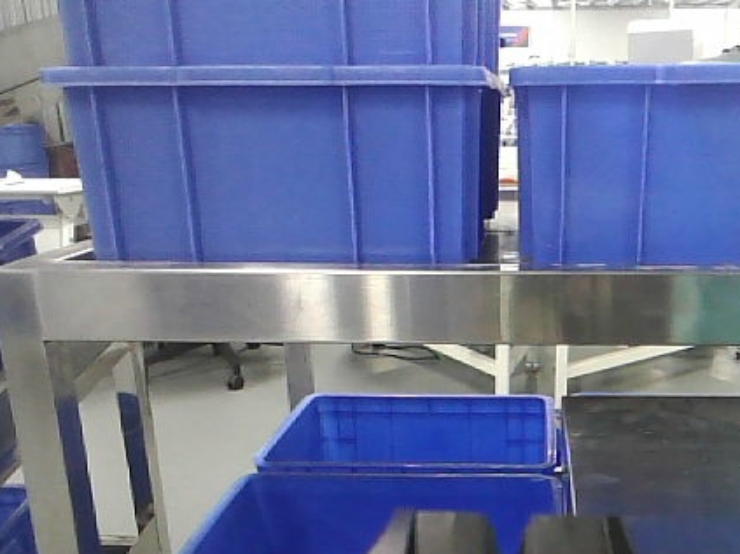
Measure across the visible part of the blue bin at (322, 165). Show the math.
True size: about 32.5 cm
Edge pixels: (81, 165), (478, 165)
Apparent size = 478 - 81 = 397 px
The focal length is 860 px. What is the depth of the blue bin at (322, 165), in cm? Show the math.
Distance = focal length * true size / apparent size = 860 * 32.5 / 397 = 70.4 cm
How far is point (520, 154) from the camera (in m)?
0.724
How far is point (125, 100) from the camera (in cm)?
69.1
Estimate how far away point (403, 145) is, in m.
0.694
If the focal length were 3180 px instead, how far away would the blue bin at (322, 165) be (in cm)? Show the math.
Distance = focal length * true size / apparent size = 3180 * 32.5 / 397 = 260.3 cm
